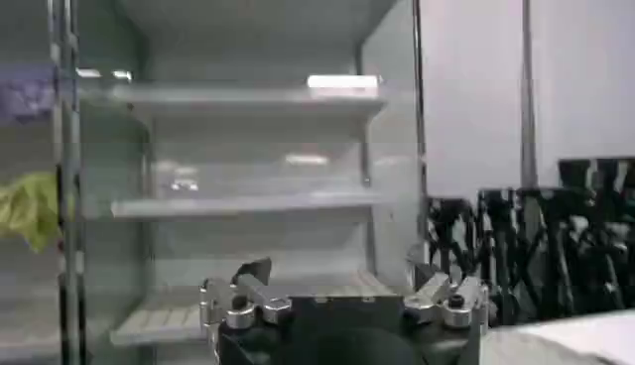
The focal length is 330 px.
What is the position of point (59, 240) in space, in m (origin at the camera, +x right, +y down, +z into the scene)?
(-0.621, 0.137, 0.782)

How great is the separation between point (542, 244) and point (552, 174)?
0.63 m

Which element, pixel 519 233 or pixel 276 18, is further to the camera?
pixel 519 233

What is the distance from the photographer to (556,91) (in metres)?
1.89

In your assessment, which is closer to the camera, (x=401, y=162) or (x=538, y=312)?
(x=401, y=162)

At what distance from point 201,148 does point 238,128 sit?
16.1cm

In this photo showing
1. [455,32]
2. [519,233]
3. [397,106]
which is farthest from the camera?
[455,32]

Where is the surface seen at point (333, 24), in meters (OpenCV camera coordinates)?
(0.067, -0.601, 1.229)

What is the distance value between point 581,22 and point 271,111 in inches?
78.53

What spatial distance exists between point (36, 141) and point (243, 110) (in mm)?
736

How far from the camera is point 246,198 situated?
97.8 centimetres

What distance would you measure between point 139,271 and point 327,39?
1156 millimetres

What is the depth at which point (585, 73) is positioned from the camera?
6.349 feet

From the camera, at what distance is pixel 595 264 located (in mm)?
1361

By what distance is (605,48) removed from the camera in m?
1.96

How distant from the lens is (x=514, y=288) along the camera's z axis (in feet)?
4.53

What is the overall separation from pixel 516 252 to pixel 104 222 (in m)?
1.58

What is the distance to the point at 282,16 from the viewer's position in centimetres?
117.8

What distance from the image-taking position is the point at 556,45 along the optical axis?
188.0 centimetres

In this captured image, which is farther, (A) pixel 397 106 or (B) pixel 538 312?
(B) pixel 538 312

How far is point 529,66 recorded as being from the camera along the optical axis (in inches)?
72.44

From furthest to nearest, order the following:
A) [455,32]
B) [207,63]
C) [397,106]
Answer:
1. [455,32]
2. [207,63]
3. [397,106]

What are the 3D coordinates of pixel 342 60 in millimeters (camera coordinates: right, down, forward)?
(112, -518, 1368)
